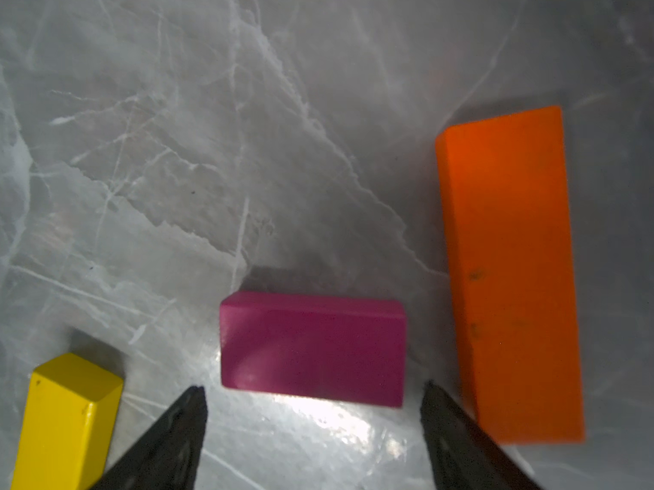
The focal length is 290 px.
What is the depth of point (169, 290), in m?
0.12
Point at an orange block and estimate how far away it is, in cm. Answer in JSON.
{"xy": [511, 273], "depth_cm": 8.3}
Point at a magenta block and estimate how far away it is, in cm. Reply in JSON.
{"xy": [311, 348], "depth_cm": 9.3}
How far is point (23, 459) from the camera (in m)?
0.12
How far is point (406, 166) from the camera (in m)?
0.10
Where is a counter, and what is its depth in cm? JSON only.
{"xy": [147, 166], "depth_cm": 11.2}
